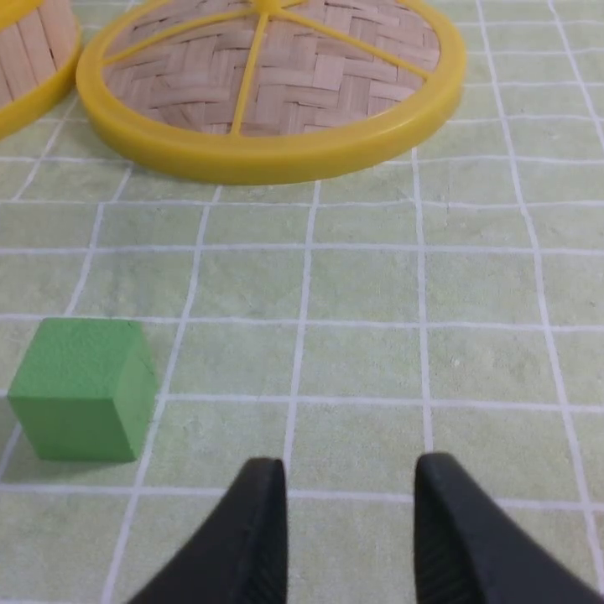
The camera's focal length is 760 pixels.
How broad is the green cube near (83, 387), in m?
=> 0.051
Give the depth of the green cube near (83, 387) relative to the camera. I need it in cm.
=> 24.2
